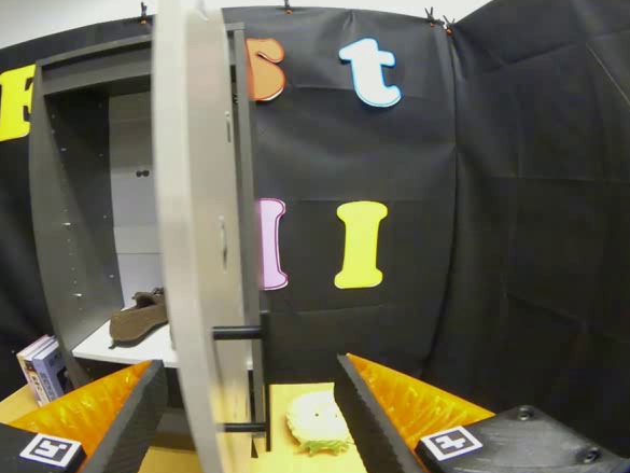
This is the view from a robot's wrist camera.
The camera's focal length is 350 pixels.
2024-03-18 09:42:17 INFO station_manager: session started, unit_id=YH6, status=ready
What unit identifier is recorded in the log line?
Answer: The unit identifier recorded in the log line is YH6.
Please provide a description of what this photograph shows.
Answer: The photograph shows an open gripper with orange fingers in front of a dark grey cabinet whose door stands open, with a brown shoe inside, books to the left, a pale scalloped object to the right of the door, and colourful letters on a black backdrop.
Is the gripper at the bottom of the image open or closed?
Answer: It is open.
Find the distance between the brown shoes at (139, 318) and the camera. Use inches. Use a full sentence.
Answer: The scene depth at the brown shoes at (139, 318) is 24.4 inches.
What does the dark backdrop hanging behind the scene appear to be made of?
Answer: It appears to be made of black fabric or a similar flexible sheet material.
